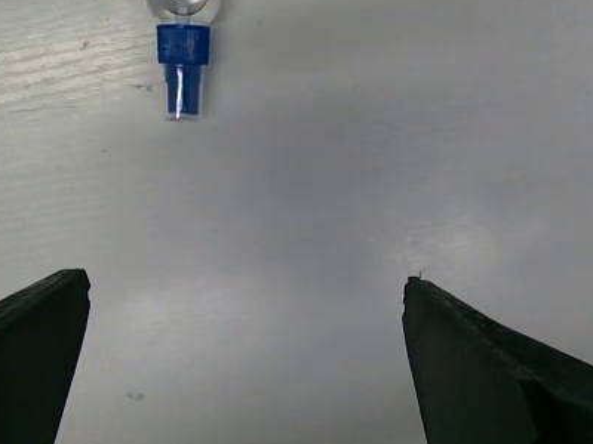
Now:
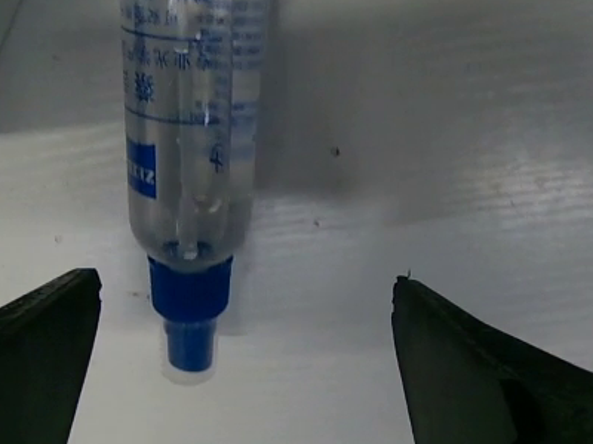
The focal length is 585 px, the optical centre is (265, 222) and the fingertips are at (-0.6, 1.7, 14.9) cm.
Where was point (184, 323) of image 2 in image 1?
[180, 65]
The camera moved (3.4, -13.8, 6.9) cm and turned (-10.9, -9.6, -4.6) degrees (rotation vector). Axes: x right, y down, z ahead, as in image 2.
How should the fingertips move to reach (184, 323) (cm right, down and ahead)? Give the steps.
In image 1: (180, 65)
Lens distortion: small
With the camera's turn undone = (180, 65) rotated by (10.9, 9.6, 4.6) degrees = (295, -63)
Disparity in y = -63 - 323 = -386 px
Pixels from centre = -63 - 222 = -285 px
Depth = (focal length · move down - pixels from centre · move ahead) / disparity = (585 · (-13.8) - (-285) · 6.9) / (-386) = (-8073 - (-1966.5)) / (-386) = -6106.5 / (-386) = 15.8 cm
Right of the camera = (x - centre x) · depth / focal length = (184 - 265) · 15.8 / 585 = -2.2 cm
Down from the camera = (y - centre y) · depth / focal length = (323 - 222) · 15.8 / 585 = 2.7 cm
Offset = (right, down, depth) - fingertips = (-2.2, 2.7, 15.8) - (-0.6, 1.7, 14.9) = (-1.6, 1.0, 0.9) cm
Between the fingers? maybe
